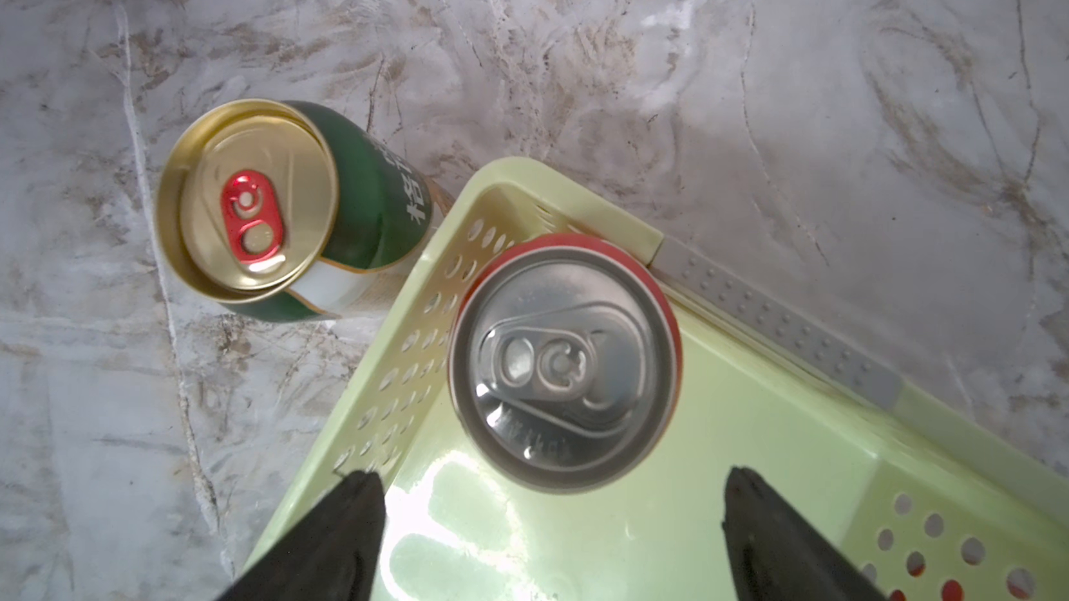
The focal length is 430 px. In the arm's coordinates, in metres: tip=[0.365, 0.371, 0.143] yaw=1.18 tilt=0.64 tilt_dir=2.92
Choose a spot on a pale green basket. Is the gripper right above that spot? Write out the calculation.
Pale green basket: pixel (912, 490)
Where the gripper would land: (559, 481)
Gap right in the picture ≈ 0.133 m
Gap up in the picture ≈ -0.025 m
Picture right, in the arm's axes = (cos(yaw), sin(yaw)) = (cos(1.18), sin(1.18)) = (0.381, 0.925)
Picture up, in the arm's axes = (-sin(yaw), cos(yaw)) = (-0.925, 0.381)
Move = gap right × picture right + gap up × picture up = 0.133 × (0.381, 0.925) + (-0.025) × (-0.925, 0.381) = (0.074, 0.114) m
New position = tip + move = (0.365, 0.371) + (0.074, 0.114) = (0.439, 0.485) m
Length of the move = √(0.074² + 0.114²) = 0.136 m
Lined up (within 0.02 m)? 0.136 ≥ 0.02, so no
